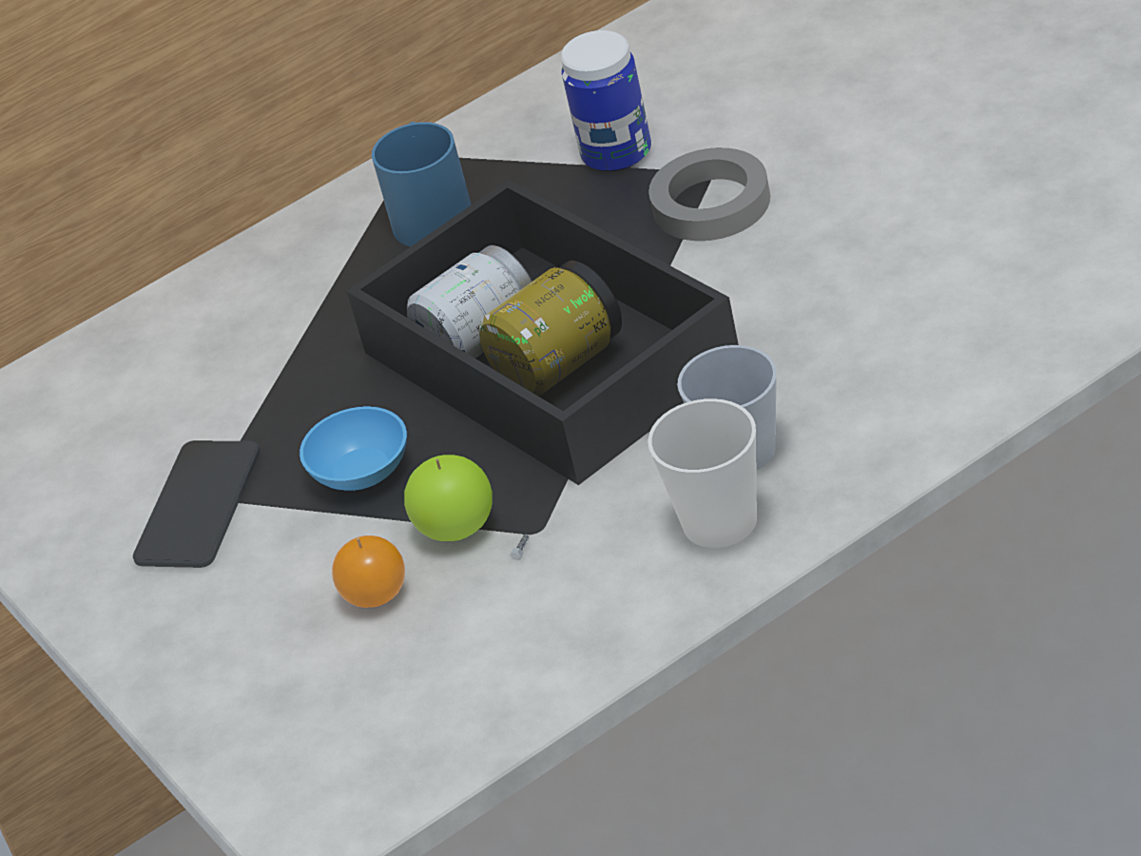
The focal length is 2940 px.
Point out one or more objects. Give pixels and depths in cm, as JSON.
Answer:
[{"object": "bolt", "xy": [519, 548], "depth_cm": 248.4}, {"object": "bowl", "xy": [354, 448], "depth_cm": 262.3}]

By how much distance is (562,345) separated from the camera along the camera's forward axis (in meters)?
2.589

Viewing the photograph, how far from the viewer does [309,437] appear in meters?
2.605

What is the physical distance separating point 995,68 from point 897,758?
0.877 meters

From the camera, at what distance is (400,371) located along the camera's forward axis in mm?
2691

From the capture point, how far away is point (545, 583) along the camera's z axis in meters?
2.456

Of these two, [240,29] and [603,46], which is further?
[240,29]

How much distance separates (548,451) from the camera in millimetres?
2545

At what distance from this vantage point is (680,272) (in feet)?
8.565

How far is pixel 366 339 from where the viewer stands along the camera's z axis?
2.708 meters

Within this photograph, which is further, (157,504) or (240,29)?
(240,29)

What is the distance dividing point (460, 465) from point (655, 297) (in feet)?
0.930

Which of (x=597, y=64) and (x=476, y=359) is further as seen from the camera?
(x=597, y=64)

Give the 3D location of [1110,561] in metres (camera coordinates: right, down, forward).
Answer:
(0.649, 0.161, 3.534)

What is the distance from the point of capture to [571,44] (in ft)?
9.269

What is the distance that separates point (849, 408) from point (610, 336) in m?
0.234

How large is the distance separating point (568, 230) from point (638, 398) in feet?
0.775

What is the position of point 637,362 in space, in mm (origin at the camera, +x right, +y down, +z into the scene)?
(58, -56, 2528)
